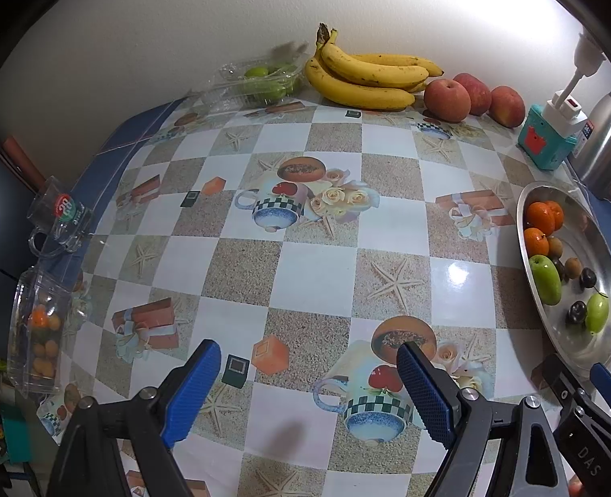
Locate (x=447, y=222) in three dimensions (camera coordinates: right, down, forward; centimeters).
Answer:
(13.9, -2.9, 21.4)

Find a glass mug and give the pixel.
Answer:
[60,219]

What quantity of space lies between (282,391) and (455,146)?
34.3 cm

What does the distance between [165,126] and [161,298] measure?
37.0 centimetres

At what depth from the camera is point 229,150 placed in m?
0.302

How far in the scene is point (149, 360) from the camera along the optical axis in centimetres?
18.4

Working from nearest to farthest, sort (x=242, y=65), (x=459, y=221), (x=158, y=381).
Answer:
(x=158, y=381), (x=459, y=221), (x=242, y=65)

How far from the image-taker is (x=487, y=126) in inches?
11.51

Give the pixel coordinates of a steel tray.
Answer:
[521,215]

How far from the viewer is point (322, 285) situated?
0.656 feet

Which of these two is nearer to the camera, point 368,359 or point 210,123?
point 368,359

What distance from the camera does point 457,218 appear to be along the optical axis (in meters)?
0.214

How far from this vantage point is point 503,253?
0.626 feet

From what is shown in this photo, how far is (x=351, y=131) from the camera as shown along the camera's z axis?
0.289 m

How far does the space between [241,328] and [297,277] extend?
0.063 m

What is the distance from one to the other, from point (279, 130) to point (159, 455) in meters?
0.345

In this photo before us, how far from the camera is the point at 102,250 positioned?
0.262m

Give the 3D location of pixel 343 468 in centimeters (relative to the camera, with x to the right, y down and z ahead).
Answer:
(2.8, 16.0, 12.6)
